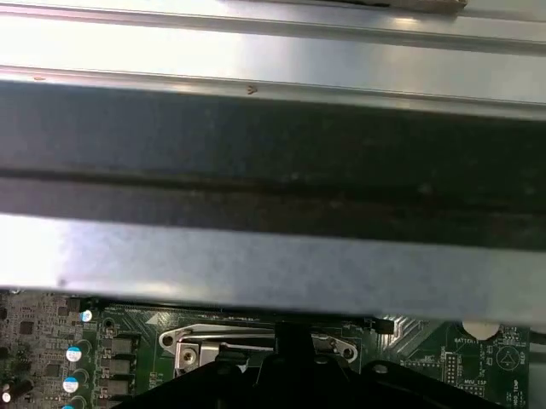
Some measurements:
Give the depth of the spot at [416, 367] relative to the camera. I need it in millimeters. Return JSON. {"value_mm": 175}
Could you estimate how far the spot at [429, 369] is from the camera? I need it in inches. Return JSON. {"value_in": 6.9}
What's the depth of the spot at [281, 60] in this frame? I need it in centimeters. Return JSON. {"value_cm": 21.0}
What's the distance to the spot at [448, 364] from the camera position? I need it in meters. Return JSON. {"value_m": 0.176}
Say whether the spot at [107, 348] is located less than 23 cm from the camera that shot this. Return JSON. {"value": true}
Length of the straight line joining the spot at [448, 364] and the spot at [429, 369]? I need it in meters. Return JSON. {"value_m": 0.010}
